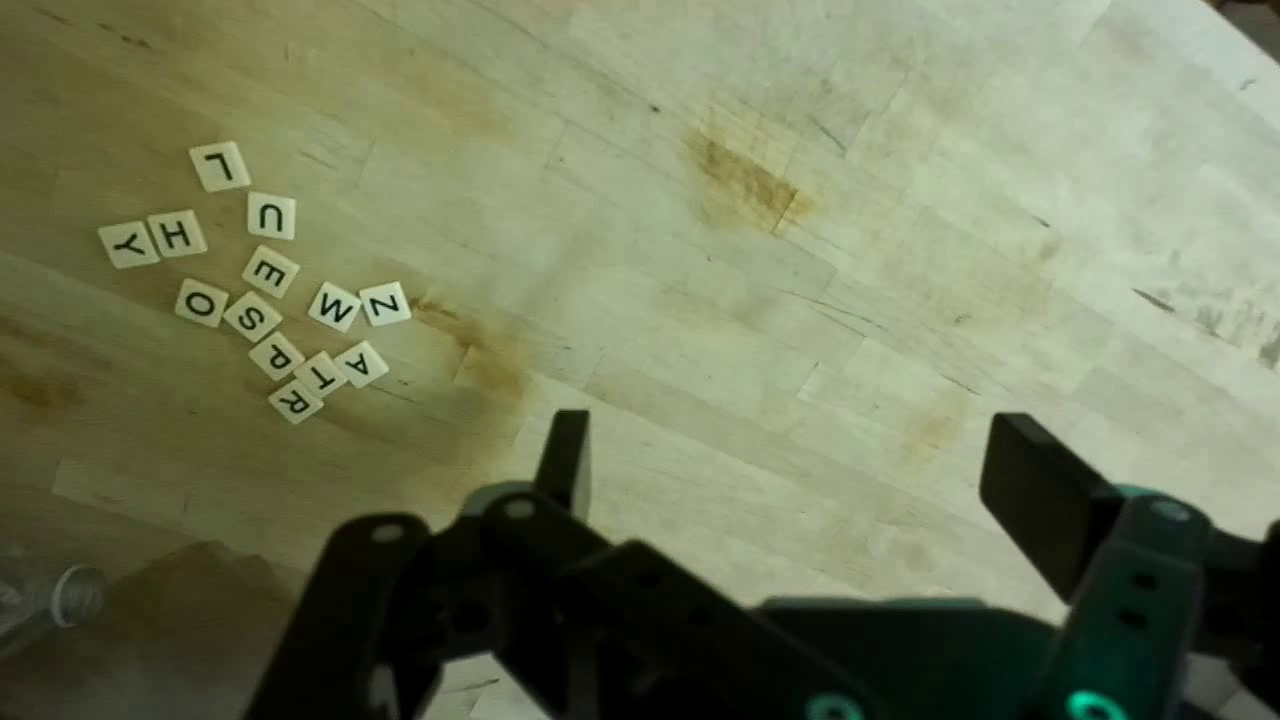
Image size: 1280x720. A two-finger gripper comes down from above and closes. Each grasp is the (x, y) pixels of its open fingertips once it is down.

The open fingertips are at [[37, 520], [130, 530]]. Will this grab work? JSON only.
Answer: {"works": false, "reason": "misses"}

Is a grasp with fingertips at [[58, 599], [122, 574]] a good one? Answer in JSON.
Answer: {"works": true}

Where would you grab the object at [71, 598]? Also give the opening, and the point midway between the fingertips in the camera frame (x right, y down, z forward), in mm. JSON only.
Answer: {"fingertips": [[41, 563], [134, 598]], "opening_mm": 45, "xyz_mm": [-286, 112, 378]}

